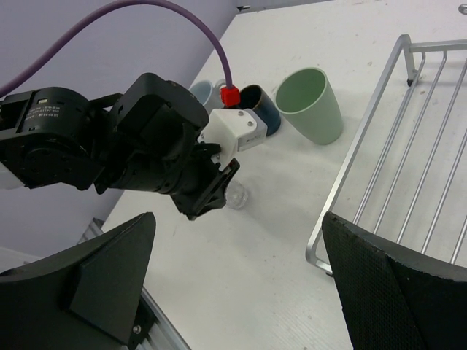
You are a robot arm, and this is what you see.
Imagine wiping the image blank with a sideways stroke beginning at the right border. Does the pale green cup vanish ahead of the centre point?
yes
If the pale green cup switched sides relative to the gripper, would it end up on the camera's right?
no
